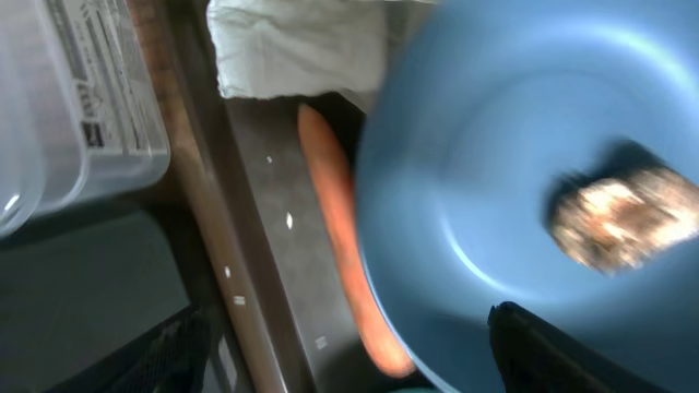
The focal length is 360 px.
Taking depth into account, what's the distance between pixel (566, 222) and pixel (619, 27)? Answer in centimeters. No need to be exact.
The Euclidean distance from pixel (566, 222) to pixel (619, 27) measures 9 cm.
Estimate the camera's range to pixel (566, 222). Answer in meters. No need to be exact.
From the viewpoint of this photo, pixel (566, 222) is 0.17 m away.
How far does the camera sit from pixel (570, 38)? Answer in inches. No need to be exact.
The distance from the camera to pixel (570, 38) is 6 in.
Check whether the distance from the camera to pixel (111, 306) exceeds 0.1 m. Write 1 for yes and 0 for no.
1
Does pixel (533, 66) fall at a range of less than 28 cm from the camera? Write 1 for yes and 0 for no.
1
